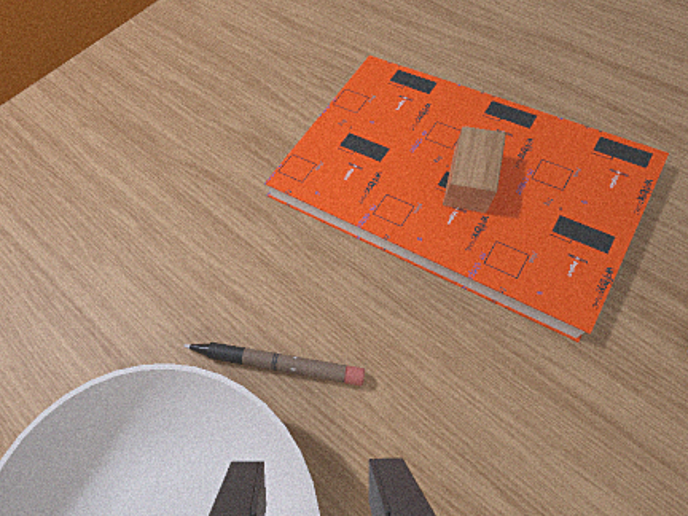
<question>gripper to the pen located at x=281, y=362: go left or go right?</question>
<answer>left</answer>
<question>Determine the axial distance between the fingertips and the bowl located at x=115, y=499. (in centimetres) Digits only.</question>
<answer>10</answer>
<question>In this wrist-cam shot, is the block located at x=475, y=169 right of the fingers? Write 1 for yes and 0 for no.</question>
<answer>1</answer>
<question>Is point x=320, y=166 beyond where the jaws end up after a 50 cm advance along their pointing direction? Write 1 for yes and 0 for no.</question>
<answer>0</answer>
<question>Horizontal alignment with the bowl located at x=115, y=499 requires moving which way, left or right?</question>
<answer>left</answer>
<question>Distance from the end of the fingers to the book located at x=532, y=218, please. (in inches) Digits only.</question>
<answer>10</answer>
